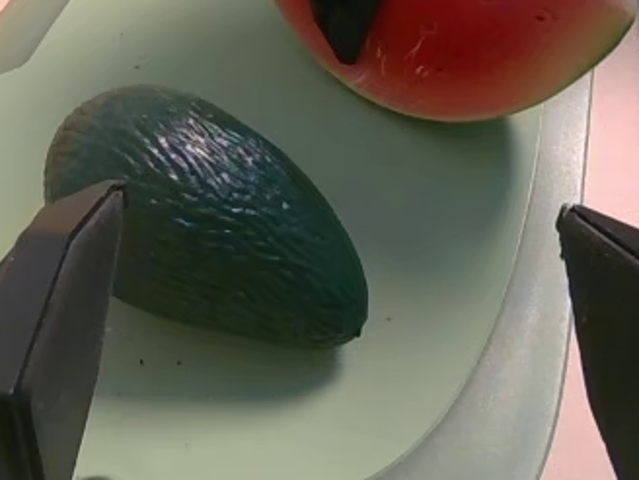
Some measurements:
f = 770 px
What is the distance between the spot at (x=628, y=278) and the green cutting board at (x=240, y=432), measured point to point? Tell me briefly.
They're about 4.6 inches apart.
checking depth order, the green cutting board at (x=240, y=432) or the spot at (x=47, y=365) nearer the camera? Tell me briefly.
The spot at (x=47, y=365) is in front.
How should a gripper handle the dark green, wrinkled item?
It should close its jaws gently around the sides of the item and lift steadily so that it does not slip.
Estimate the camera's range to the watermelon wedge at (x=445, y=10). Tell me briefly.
Around 8.5 inches.
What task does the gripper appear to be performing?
Apparently approaching an avocado-like object to grasp it.
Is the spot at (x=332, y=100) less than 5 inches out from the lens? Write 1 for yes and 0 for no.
0
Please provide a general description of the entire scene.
A dark green, wrinkled object resembling an avocado rests on a pale green surface with a rounded edge. A red piece with a green rim, resembling a slice of watermelon, lies near the top right, partly overlapped by a dark pointed shape. Dark gripper jaws are visible at the left and right sides, and a pinkish surface appears along the right edge.
